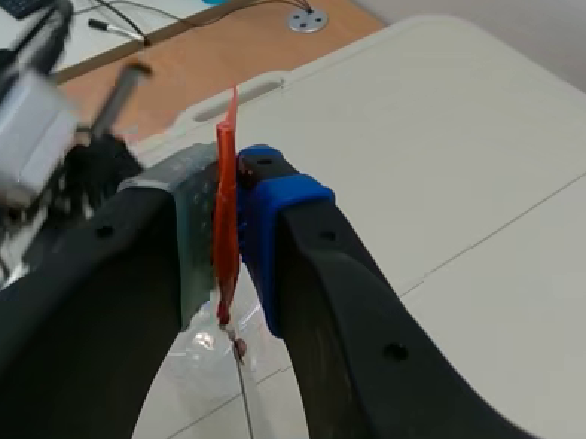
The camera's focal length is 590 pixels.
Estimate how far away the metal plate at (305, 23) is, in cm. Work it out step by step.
True span ≈ 7.4 cm
Edges: (287, 21), (327, 21)
Span in the image = 327 − 287 = 40 px
Depth = focal length × true span / span in the image = 590 × 7.4 / 40 = 109.2 cm
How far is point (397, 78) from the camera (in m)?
0.60
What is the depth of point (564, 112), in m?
0.54
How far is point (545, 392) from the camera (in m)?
0.38
